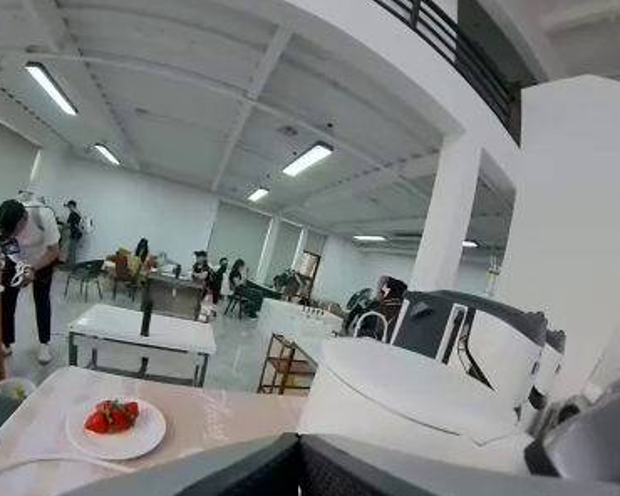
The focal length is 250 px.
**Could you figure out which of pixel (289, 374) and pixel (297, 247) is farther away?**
pixel (297, 247)

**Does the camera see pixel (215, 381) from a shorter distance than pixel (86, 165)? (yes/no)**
Yes.

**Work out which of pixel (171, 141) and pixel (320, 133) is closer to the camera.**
pixel (320, 133)

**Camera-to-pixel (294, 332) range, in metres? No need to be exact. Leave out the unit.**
1.9

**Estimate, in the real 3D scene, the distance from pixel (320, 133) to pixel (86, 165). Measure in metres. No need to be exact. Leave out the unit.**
5.0

